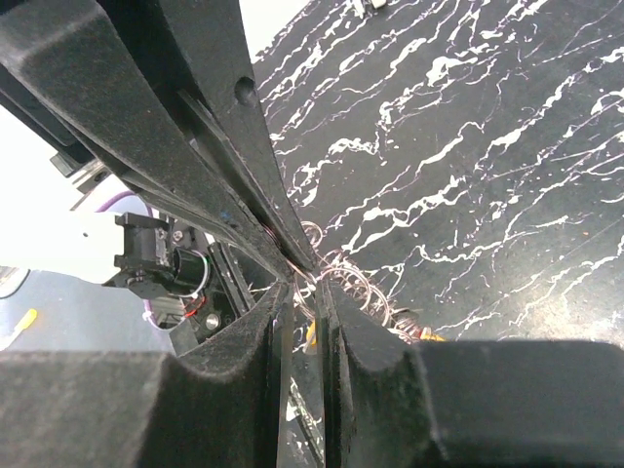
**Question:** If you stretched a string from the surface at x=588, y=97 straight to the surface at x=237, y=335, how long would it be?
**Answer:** approx 17.2 inches

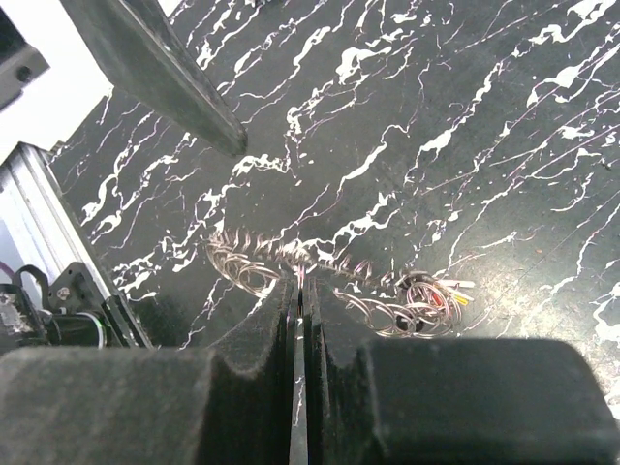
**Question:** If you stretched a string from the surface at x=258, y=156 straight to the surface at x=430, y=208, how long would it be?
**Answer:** approx 7.2 inches

